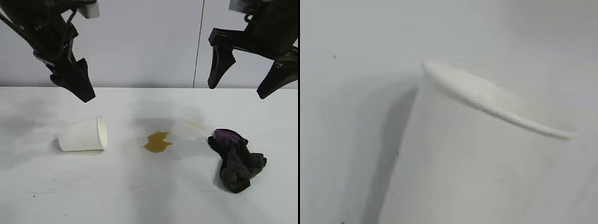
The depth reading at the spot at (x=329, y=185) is 283 mm.
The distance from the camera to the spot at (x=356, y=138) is 282 mm.
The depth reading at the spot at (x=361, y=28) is 281 mm.
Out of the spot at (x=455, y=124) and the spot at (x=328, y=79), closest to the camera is the spot at (x=455, y=124).
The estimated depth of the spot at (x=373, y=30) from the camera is 281 mm.
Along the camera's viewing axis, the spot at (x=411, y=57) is 280 mm out.
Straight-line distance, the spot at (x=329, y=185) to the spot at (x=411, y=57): 74 mm.
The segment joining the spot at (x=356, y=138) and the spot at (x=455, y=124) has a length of 87 mm.
